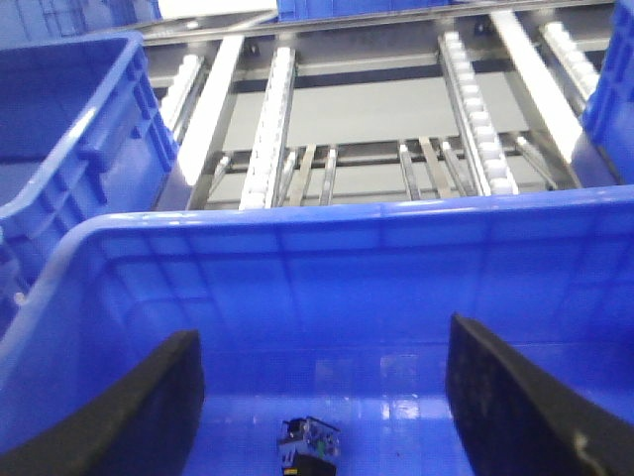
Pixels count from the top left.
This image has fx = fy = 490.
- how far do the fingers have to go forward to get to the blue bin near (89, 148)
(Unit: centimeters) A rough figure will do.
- 34 cm.
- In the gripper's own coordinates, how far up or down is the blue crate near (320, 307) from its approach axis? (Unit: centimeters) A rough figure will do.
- Down 13 cm.
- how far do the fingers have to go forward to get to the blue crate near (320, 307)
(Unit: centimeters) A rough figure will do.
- 24 cm.
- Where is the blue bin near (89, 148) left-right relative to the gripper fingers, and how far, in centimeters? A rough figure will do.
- Left 21 cm.
